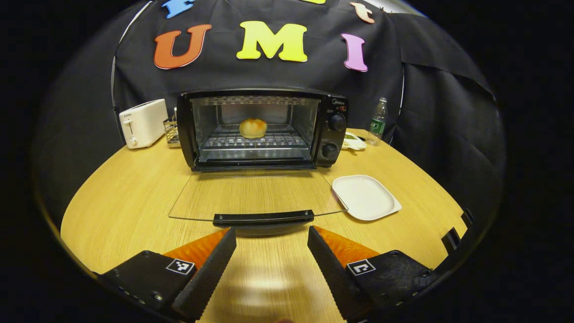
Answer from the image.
**Estimate the camera's range to the black electric toaster oven at (x=333, y=138).**
0.315m.

**The spot at pixel (x=278, y=126) or the spot at pixel (x=185, y=265), which one's closer?**
The spot at pixel (x=185, y=265).

**In the actual world, the black electric toaster oven at (x=333, y=138) is how far from the spot at pixel (x=331, y=119)?**
0.047m.

**Looking at this photo, what's the depth of the spot at pixel (x=350, y=54)?**
0.615m.

